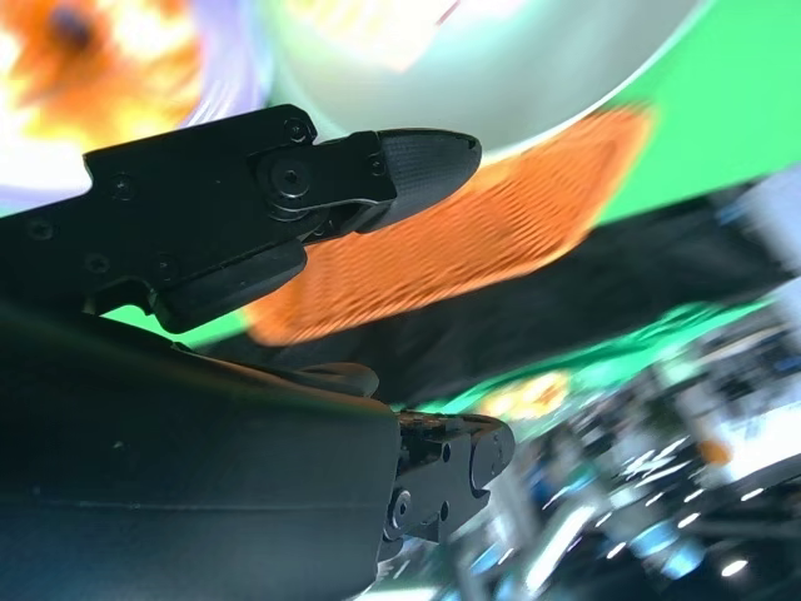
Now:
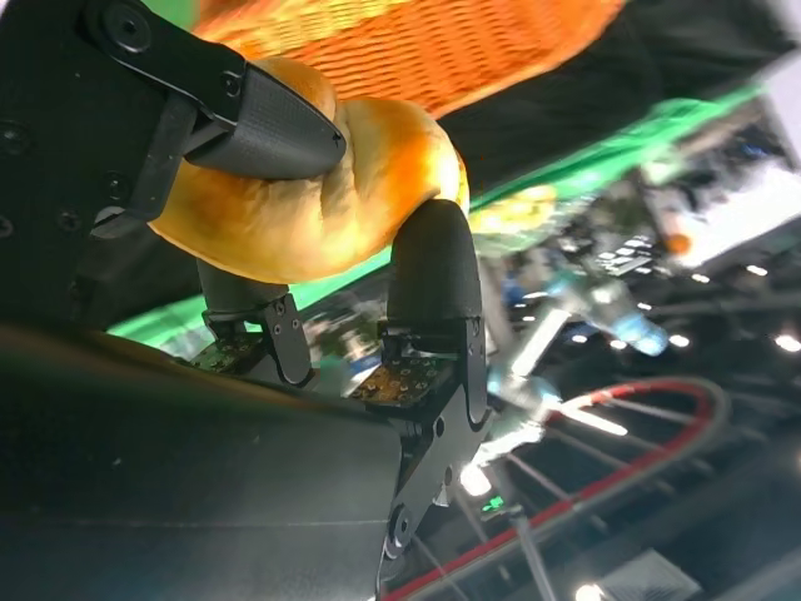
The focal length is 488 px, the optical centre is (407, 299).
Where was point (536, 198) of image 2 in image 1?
[545, 386]
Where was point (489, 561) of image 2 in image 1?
out of view
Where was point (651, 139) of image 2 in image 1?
[661, 341]
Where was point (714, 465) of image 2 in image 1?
out of view
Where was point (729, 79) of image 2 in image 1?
[732, 293]
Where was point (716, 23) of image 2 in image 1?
[714, 245]
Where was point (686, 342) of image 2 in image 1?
[739, 569]
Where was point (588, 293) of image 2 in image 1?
[608, 494]
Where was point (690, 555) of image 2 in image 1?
out of view
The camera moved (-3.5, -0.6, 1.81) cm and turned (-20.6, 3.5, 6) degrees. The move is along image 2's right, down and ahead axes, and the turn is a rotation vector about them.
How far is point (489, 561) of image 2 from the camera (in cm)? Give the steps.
Same point in image 1: out of view, so can't triangulate
Depth by eye ≈ 353.9 cm
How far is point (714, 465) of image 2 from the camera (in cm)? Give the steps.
Same point in image 1: out of view, so can't triangulate
Depth by eye ≈ 382.9 cm
